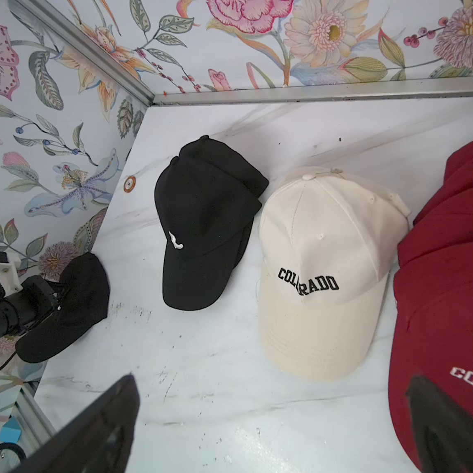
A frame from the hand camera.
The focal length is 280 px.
With respect to the fingers, the black cap at (211, 187) is located on the left.
For the fingertips to be even with the black cap at (211, 187), the arm must advance 334 millimeters.
